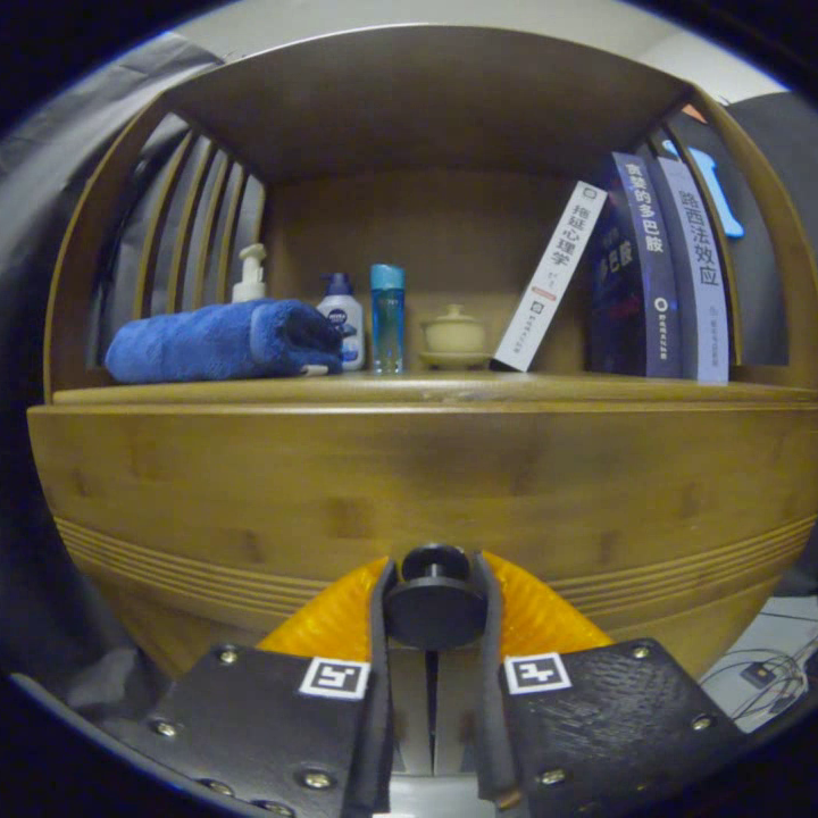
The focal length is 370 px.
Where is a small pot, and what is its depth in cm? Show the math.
Position in the image: (456, 333)
Endpoints: (424, 328), (485, 328)
Apparent size = 485 − 424 = 61 px
Physical size ≈ 7.1 cm
Distance from the camera = focal length × physical size / apparent size = 370 × 7.1 / 61 = 43.1 cm
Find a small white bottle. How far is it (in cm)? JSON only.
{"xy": [340, 305], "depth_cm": 41.5}
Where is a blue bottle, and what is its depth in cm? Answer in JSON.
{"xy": [385, 276], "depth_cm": 41.9}
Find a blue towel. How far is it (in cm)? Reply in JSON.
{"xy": [253, 339], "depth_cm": 21.1}
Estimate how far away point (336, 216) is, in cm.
50.6
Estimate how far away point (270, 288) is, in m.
0.518
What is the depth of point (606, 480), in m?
0.152
